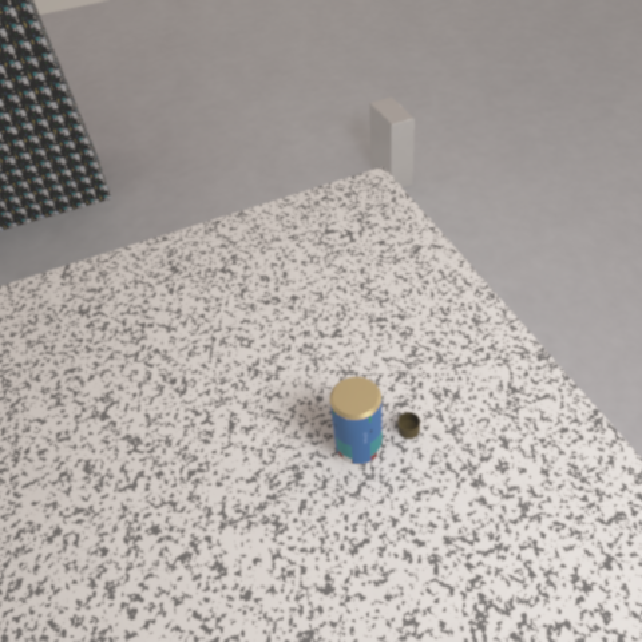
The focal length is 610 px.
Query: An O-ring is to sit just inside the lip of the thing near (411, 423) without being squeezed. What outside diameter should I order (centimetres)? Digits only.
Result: 2.9
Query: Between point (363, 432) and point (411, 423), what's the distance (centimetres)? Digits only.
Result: 12.4
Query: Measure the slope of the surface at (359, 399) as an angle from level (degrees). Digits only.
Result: 0
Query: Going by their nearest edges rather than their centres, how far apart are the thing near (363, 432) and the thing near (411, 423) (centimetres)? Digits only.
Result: 2.6
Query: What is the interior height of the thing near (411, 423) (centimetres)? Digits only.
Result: 2.0
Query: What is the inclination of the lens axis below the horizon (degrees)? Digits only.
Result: 48
